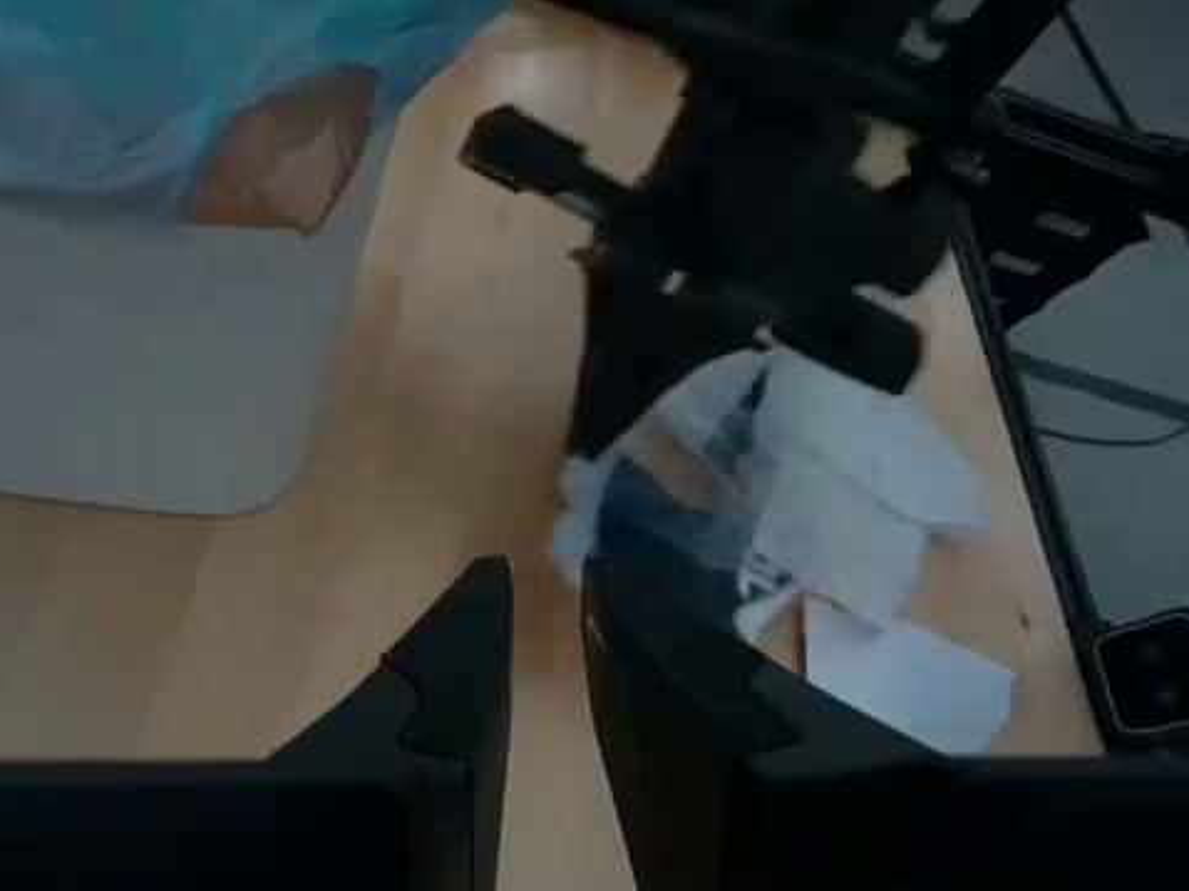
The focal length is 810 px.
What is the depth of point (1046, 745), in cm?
32.6
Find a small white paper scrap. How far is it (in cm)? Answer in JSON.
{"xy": [897, 671], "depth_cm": 31.6}
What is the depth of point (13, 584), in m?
0.257
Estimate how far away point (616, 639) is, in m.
0.086
